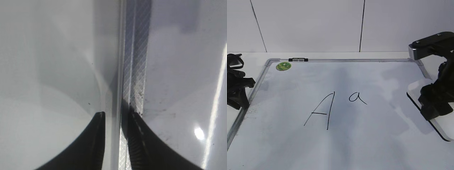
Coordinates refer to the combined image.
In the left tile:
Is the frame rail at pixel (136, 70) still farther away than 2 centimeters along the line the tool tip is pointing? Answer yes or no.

No.

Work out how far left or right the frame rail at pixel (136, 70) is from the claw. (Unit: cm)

1.2 centimeters right.

